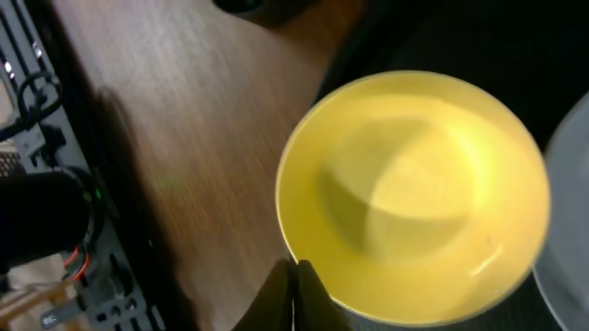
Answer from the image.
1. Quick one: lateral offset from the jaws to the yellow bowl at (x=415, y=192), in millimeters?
72 millimeters right or so.
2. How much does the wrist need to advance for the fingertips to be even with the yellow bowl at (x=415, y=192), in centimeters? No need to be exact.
8 centimeters or so.
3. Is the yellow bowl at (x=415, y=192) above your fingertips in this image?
Yes.
